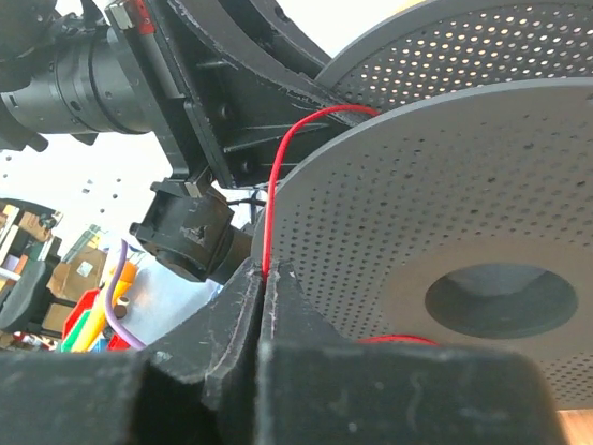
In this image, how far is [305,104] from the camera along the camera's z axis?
19.1 centimetres

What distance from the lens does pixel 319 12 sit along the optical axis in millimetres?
618

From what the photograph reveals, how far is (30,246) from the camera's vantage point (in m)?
4.214

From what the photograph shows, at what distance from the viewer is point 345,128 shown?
0.639 ft

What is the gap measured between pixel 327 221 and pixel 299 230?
13 millimetres

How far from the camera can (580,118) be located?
0.372 ft

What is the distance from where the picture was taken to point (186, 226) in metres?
0.434

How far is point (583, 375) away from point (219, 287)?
45.2 cm

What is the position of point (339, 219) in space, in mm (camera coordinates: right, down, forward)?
(15, -1, 168)

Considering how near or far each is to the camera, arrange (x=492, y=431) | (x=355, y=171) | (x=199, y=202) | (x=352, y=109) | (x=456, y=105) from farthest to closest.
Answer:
(x=199, y=202) → (x=352, y=109) → (x=355, y=171) → (x=456, y=105) → (x=492, y=431)

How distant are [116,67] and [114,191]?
0.853 ft

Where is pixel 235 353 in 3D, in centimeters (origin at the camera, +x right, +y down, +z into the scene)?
(-1.0, 2.1, 7.4)

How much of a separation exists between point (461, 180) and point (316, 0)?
0.557m

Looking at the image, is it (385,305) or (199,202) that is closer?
(385,305)

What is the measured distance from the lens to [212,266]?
46.9 centimetres

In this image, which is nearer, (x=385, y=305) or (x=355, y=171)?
(x=355, y=171)

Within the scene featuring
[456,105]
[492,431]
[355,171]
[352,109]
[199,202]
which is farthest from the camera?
[199,202]

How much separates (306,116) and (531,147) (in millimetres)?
96

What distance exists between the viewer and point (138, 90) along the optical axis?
18.8 cm

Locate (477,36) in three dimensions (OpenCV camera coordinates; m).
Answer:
(0.062, -0.063, 0.157)

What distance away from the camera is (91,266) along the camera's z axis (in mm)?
3361

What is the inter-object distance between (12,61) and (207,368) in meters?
0.222

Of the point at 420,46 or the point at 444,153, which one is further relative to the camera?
the point at 420,46
